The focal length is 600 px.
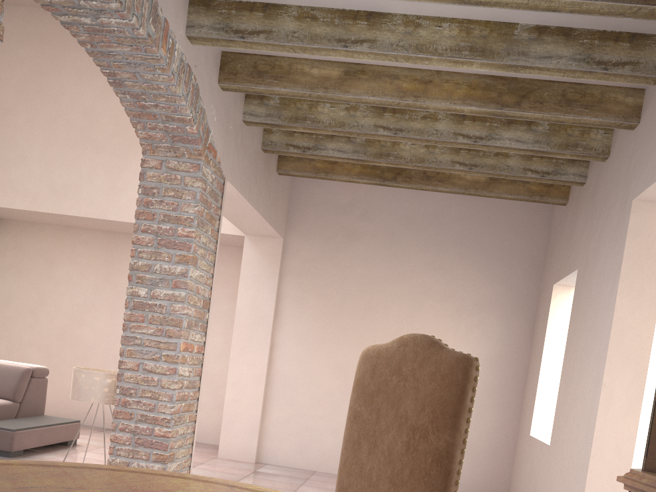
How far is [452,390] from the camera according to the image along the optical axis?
179cm

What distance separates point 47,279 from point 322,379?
3567 mm

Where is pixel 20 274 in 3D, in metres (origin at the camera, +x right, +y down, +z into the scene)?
(-3.56, 0.34, 7.30)

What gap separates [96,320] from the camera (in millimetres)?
7060

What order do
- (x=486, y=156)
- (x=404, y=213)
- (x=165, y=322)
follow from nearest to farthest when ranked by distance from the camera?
(x=165, y=322) < (x=486, y=156) < (x=404, y=213)

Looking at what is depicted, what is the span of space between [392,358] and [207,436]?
517cm

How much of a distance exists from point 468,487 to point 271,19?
4253mm

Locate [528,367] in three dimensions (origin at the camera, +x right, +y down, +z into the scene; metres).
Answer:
(1.92, 1.12, 5.62)

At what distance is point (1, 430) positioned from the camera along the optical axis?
468cm

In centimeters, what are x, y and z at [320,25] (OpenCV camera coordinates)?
(-3, -109, 351)

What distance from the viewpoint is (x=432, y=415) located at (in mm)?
1800

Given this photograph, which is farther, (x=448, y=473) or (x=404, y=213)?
(x=404, y=213)

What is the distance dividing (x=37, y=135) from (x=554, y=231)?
5.24 metres

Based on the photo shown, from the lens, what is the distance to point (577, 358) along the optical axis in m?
3.99

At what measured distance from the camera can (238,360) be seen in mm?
5963

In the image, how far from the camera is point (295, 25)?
353 cm

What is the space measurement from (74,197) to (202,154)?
3.23m

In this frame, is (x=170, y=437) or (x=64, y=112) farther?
(x=64, y=112)

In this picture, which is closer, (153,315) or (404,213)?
(153,315)

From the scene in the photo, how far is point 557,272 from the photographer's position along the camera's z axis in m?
5.17

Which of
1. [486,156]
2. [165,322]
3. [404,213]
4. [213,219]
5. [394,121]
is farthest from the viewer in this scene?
[404,213]

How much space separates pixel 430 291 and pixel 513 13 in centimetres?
303

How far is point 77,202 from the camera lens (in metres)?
6.61
